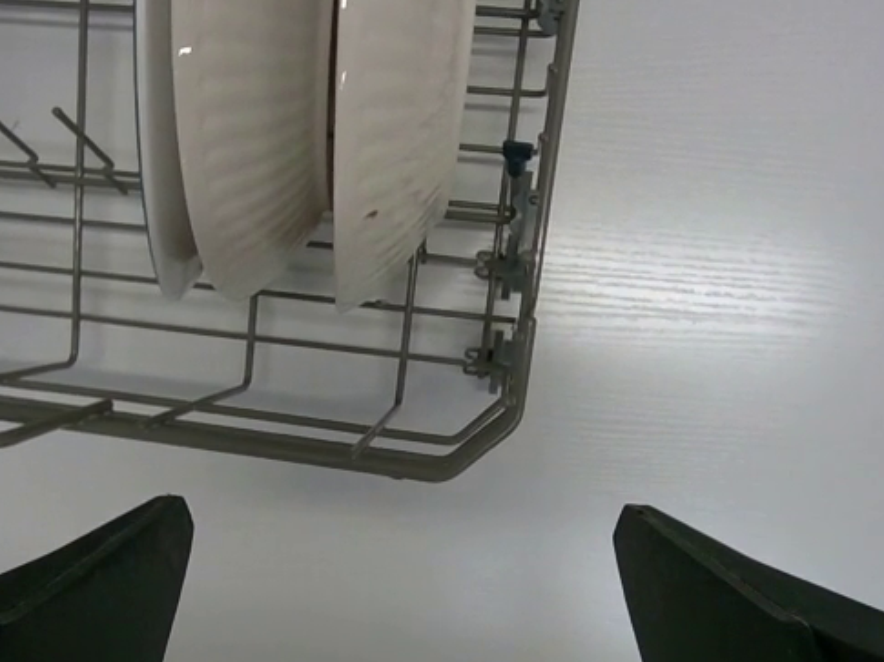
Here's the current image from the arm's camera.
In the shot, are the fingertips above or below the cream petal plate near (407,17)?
below
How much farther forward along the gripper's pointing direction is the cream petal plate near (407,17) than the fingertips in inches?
about 5.3 inches
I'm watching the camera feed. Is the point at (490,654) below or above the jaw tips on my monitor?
below
